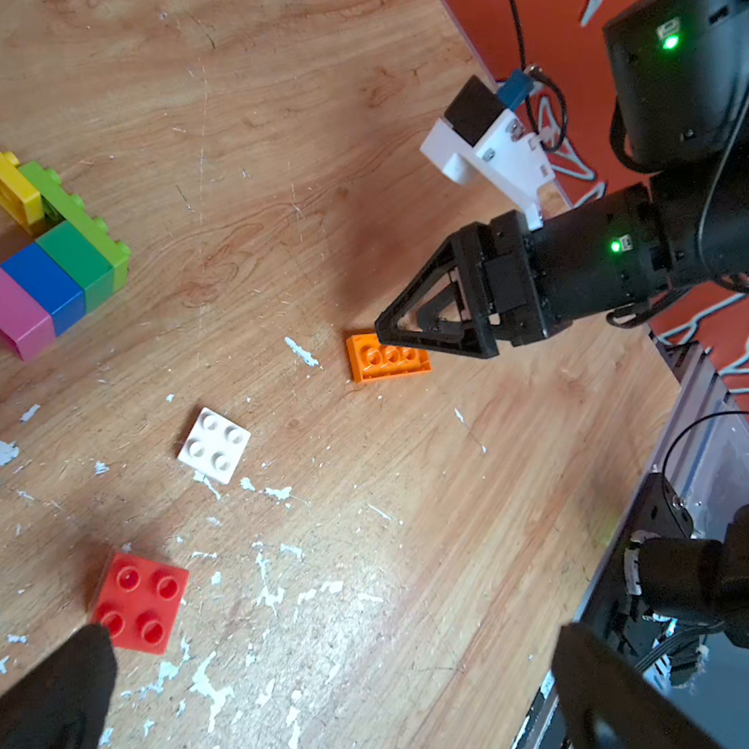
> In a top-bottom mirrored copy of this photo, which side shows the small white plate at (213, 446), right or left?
left
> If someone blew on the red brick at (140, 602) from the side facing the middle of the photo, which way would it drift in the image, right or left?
left
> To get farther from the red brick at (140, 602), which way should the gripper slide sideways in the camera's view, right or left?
right
